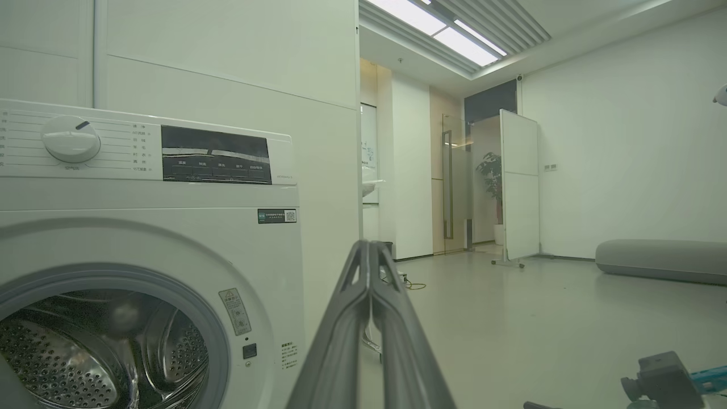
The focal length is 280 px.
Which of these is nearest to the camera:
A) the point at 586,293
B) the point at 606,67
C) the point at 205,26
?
the point at 205,26

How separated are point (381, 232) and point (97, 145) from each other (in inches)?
137.01

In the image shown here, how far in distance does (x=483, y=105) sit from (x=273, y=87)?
3.864 meters

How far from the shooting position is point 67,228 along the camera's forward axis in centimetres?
31.1

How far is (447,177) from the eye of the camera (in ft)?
12.853

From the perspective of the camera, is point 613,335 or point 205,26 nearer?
point 205,26

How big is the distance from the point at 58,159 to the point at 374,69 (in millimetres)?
3513

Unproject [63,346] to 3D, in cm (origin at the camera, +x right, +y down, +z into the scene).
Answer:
(-61.9, 26.3, 54.1)

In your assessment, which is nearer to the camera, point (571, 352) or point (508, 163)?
point (571, 352)

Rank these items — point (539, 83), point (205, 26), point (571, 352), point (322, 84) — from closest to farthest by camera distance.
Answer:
1. point (205, 26)
2. point (322, 84)
3. point (571, 352)
4. point (539, 83)

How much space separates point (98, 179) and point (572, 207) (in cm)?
414.2

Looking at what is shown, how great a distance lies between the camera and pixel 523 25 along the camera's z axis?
2.701 meters

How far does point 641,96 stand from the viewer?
8.776 feet

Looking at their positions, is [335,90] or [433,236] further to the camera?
[433,236]

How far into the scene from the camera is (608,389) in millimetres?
1012

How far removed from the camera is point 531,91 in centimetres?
350.5

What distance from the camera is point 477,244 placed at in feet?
14.630

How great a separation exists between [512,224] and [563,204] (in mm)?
688

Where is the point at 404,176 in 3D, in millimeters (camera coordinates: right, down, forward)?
(511, -532, 3499)

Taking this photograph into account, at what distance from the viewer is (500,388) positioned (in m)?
1.052

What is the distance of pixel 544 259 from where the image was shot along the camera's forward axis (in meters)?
3.697

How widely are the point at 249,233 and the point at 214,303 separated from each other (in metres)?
0.118

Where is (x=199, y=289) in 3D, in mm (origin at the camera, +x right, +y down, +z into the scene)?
(-241, 104, 405)
